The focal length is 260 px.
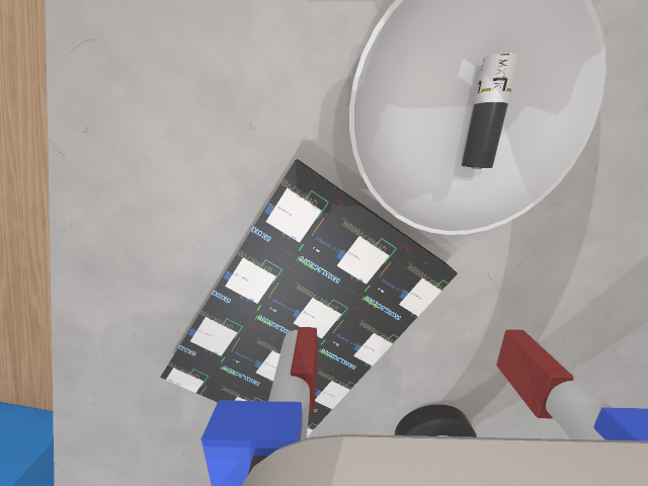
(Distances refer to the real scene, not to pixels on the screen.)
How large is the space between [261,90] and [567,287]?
32.6cm

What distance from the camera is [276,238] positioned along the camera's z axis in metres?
0.20

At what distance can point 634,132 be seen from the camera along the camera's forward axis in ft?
0.69

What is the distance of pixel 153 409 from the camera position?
0.956 feet

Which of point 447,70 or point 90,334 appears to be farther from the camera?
point 90,334

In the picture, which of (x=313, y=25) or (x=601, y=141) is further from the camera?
(x=601, y=141)

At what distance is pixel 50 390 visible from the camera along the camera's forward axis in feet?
4.06

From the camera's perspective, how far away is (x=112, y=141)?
0.657ft

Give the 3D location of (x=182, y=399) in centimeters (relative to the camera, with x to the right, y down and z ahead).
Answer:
(-15.4, 17.0, 28.8)

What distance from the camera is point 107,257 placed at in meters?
0.23

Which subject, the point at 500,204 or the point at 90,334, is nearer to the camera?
the point at 500,204

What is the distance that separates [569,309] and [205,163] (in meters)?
0.37

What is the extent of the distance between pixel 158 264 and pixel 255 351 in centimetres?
11.7

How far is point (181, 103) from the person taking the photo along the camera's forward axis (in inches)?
7.62

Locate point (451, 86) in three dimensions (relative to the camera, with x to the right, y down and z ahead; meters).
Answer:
(0.092, -0.113, 0.191)

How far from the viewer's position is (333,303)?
0.742 ft

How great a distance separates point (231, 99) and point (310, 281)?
5.93 inches
